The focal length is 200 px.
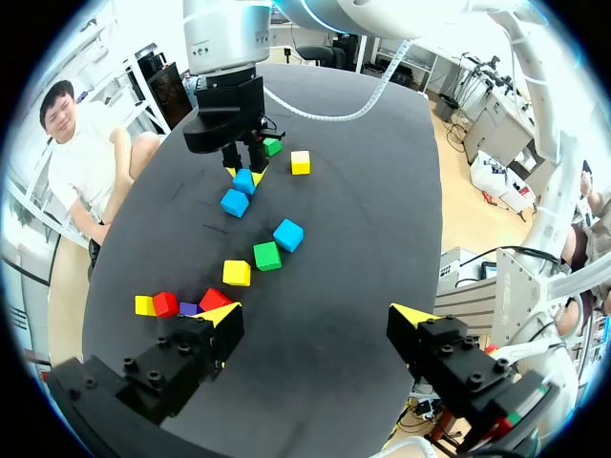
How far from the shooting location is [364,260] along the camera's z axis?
11.32 inches

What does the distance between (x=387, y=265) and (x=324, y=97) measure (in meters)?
0.449

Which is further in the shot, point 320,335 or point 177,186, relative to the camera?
point 177,186

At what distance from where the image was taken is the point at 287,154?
0.361 metres

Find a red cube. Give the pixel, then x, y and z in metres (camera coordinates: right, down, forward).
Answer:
[215, 301], at (-0.129, 0.088, 0.228)

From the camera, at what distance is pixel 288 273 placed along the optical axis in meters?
0.277

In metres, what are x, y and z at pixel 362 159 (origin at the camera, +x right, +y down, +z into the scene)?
(0.092, -0.141, 0.361)

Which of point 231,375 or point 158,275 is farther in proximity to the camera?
point 158,275

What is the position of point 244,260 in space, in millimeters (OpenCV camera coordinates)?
(-102, 39, 282)

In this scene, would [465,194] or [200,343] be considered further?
[465,194]

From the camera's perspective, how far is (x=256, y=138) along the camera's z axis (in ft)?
0.768

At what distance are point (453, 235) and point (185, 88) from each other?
8.416ft

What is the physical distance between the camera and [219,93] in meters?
0.167

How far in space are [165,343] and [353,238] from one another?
276 mm

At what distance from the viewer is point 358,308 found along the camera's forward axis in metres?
0.260

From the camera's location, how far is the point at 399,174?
13.90 inches

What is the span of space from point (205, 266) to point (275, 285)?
11.5cm

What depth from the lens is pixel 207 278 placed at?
0.877 feet
